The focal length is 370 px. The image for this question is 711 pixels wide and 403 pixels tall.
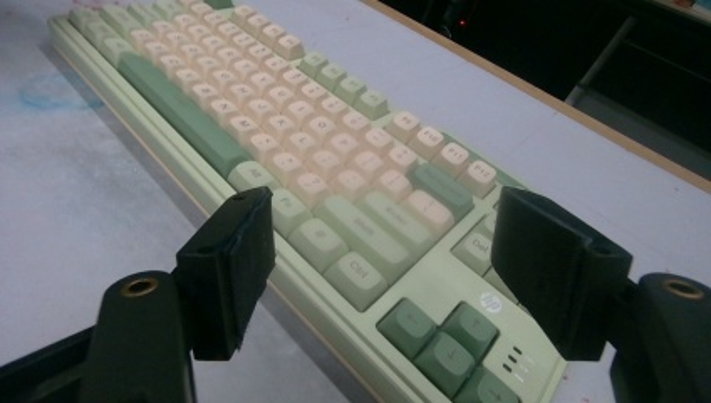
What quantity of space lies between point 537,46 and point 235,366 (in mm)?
1784

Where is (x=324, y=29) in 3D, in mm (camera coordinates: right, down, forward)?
(-34, -193, 408)

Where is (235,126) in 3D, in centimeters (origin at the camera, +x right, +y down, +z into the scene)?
(-6.5, -4.0, 19.8)

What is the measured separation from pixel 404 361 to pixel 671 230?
280 mm

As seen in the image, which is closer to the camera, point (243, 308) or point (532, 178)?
point (243, 308)

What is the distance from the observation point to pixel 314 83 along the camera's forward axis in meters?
0.241

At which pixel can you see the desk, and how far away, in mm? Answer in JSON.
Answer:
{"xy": [76, 219], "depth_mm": 169}

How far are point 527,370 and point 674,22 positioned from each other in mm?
1138

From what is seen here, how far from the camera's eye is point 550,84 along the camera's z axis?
154.1 cm

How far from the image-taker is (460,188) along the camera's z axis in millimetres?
198

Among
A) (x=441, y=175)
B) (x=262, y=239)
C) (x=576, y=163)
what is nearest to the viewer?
(x=262, y=239)

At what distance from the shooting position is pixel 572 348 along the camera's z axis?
73 millimetres

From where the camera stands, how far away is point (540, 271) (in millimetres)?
82

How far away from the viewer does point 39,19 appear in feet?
0.922

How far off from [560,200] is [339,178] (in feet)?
0.626

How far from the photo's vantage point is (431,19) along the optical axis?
1.690m

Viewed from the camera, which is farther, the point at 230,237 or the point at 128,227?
the point at 128,227

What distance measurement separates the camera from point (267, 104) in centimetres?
21.9
